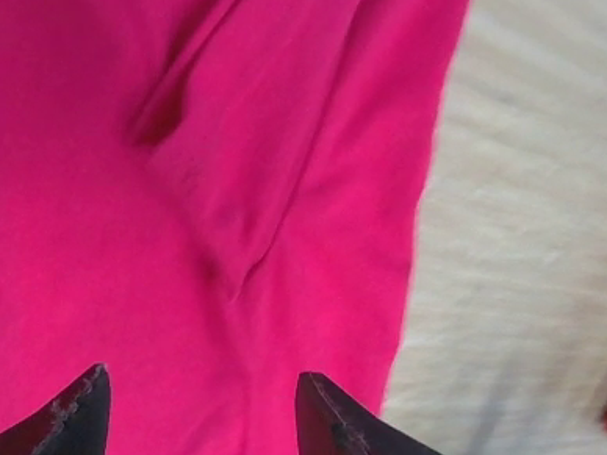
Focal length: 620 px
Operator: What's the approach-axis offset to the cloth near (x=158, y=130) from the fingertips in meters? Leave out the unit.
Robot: 0.095
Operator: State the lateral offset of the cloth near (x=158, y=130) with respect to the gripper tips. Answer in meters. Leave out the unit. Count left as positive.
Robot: +0.017
